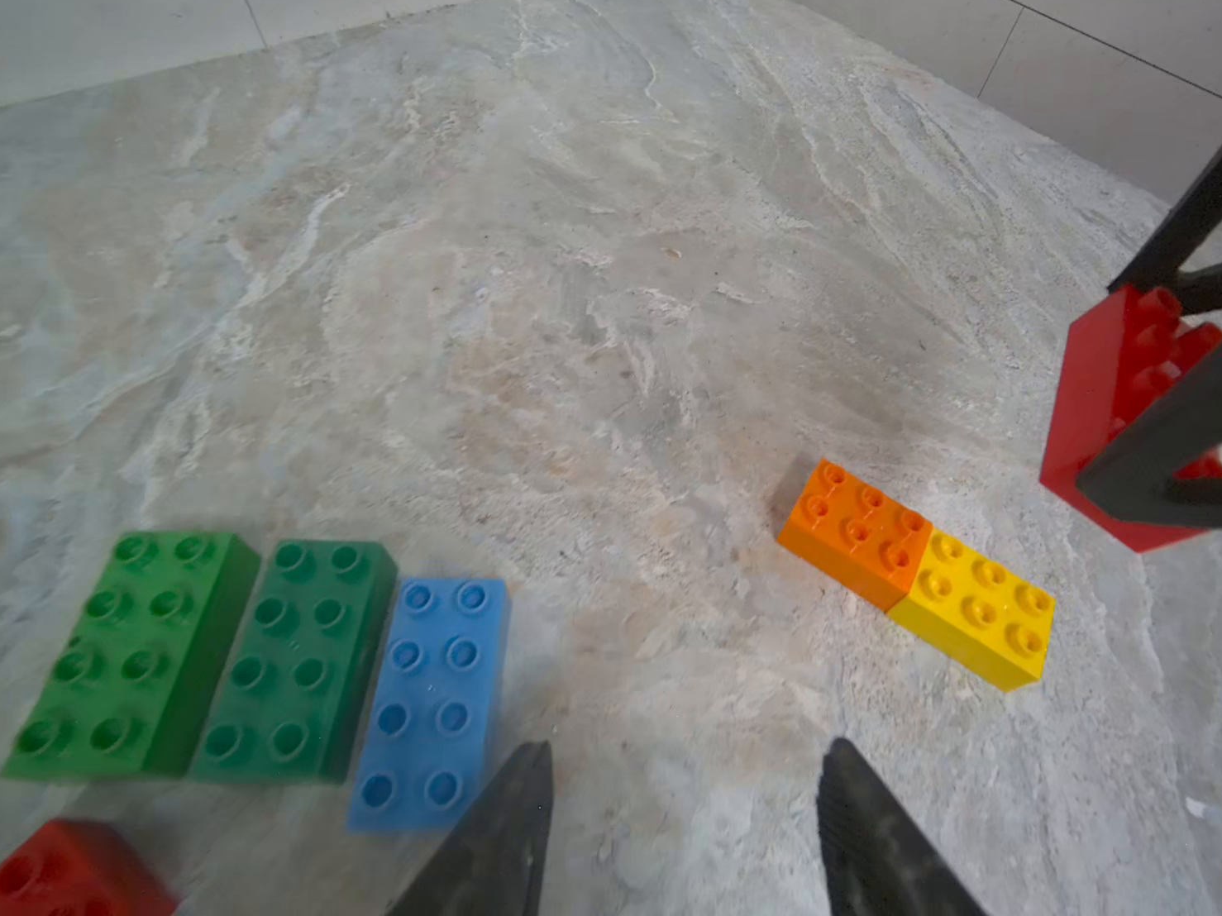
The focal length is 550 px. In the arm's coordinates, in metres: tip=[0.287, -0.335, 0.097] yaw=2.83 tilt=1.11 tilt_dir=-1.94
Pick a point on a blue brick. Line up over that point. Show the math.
Blue brick: pixel (434, 698)
Where the gripper would land: (655, 809)
Error right in the picture ≈ -0.063 m
Error up in the picture ≈ 0.023 m
Picture right, in the arm's axes = (cos(yaw), sin(yaw)) = (cos(2.83), sin(2.83)) = (-0.952, 0.307)
Picture up, in the arm's axes = (-sin(yaw), cos(yaw)) = (-0.307, -0.952)
Move = error right × picture right + error up × picture up = -0.063 × (-0.952, 0.307) + 0.023 × (-0.307, -0.952) = (0.053, -0.041) m
Target = tip + move = (0.287, -0.335) + (0.053, -0.041) = (0.340, -0.376) m
Distance to move = √(0.053² + (-0.041)²) = 0.067 m
Already lined up (within 0.02 m)? 0.067 ≥ 0.02, so no
